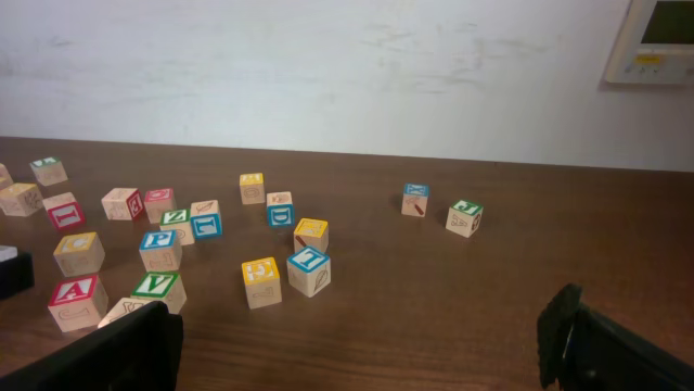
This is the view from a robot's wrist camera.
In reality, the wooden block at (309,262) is 4.5cm wide.
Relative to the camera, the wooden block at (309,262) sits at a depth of 33.3cm.
